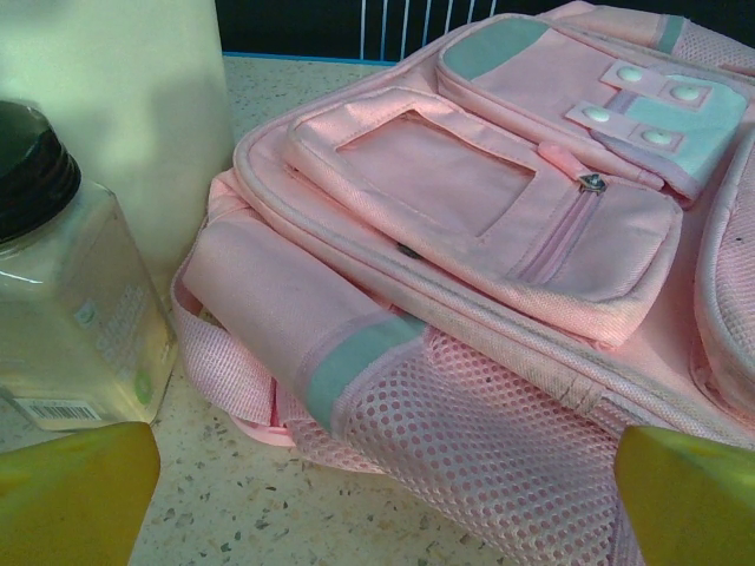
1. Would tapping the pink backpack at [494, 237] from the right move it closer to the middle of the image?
Yes
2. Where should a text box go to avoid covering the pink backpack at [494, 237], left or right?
Left
